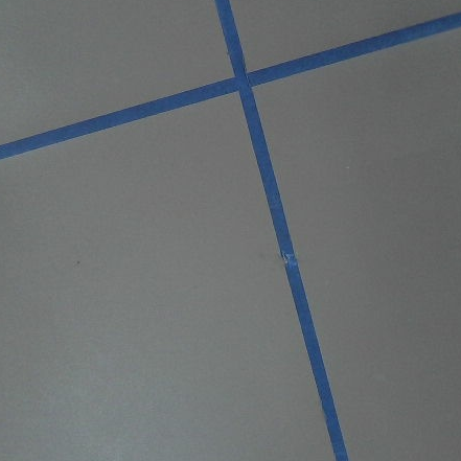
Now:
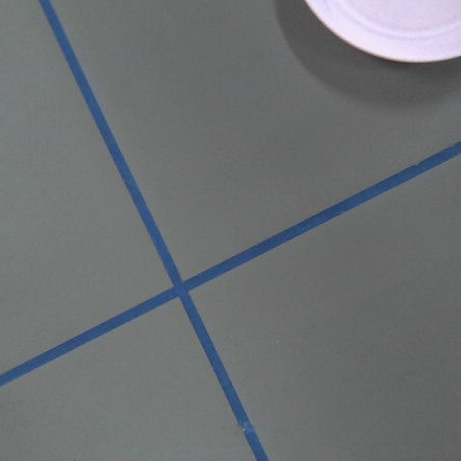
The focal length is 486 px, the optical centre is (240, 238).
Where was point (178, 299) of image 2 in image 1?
[237, 94]
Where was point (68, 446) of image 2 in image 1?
[73, 246]
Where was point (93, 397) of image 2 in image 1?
[113, 194]
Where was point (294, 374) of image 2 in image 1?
[357, 210]
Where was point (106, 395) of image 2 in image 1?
[128, 194]
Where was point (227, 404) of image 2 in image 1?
[271, 229]
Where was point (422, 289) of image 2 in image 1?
out of view
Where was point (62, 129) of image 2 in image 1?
out of view
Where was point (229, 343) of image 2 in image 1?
[289, 159]
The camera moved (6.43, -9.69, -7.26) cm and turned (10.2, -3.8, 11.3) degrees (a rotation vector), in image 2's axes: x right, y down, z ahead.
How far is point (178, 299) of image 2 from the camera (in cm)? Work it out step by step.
Match in image 1: (237, 94)
Lens distortion: small
Corrected for the turn = (237, 94) rotated by (-10.2, 3.8, -11.3) degrees = (250, 184)
Parallax in y = 184 - 299 = -115 px
Pixels from centre = 184 - 238 = -54 px
Depth = (focal length * move down - pixels from centre * move ahead) / parallax = (486 * (-9.69) - (-54) * (-7.26)) / (-115) = (-4709.34 - 392.04) / (-115) = -5101.38 / (-115) = 44.4 cm
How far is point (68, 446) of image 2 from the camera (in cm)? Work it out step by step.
Match in image 1: (73, 246)
Lens distortion: small
Corrected for the turn = (73, 246) rotated by (-10.2, 3.8, -11.3) degrees = (118, 362)
Parallax in y = 362 - 446 = -84 px
Pixels from centre = 362 - 238 = 124 px
Depth = (focal length * move down - pixels from centre * move ahead) / parallax = (486 * (-9.69) - 124 * (-7.26)) / (-84) = (-4709.34 - (-900.24)) / (-84) = -3809.1 / (-84) = 45.3 cm
